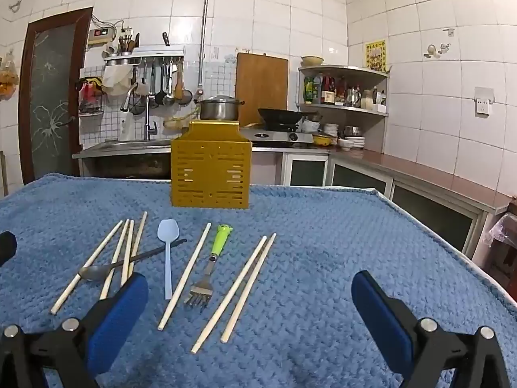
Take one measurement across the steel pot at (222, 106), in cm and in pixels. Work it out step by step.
Actual size ≈ 23.4 cm
Opposite edges: (200, 107), (238, 108)
Size in the image = √((238 - 200)² + (108 - 107)²) = 38 px
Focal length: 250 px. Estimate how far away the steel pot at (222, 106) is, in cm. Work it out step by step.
Distance = focal length × actual size / size in the image = 250 × 23.4 / 38 = 153.9 cm
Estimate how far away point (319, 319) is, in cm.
21.7
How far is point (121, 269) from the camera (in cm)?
26.4
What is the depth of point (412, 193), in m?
0.931
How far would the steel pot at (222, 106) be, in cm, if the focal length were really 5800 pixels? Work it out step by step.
Distance = focal length × actual size / size in the image = 5800 × 23.4 / 38 = 3571.6 cm
